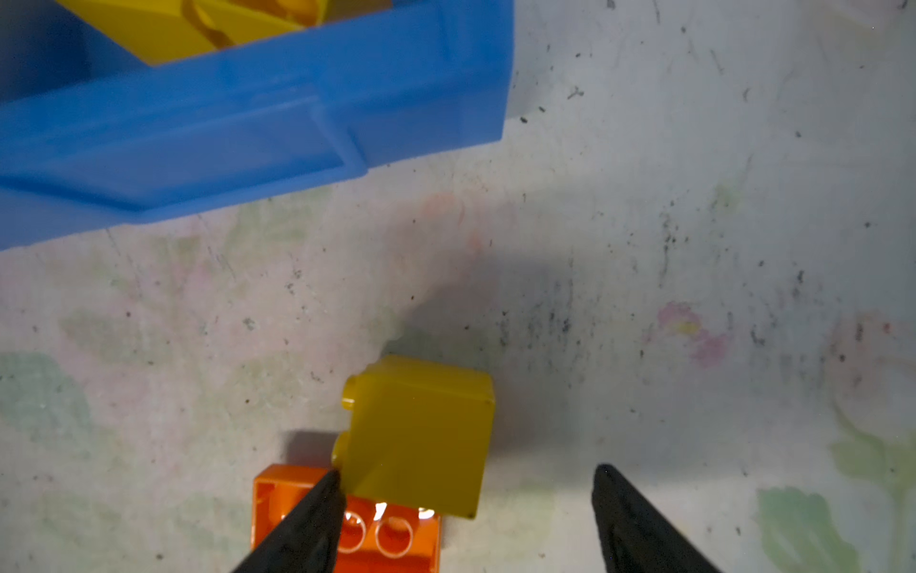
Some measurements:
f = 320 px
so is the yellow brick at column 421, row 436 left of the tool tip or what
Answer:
Yes.
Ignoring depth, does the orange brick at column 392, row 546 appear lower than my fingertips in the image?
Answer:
Yes.
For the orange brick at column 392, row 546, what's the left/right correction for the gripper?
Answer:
Left: 0.024 meters.
